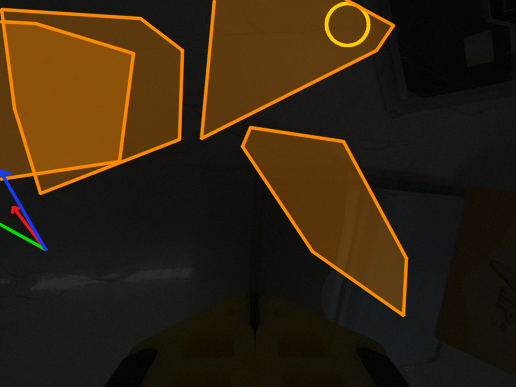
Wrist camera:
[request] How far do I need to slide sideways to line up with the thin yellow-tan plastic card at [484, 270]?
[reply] 11.0 centimetres to the right
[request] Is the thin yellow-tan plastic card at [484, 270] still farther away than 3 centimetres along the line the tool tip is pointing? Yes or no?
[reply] yes
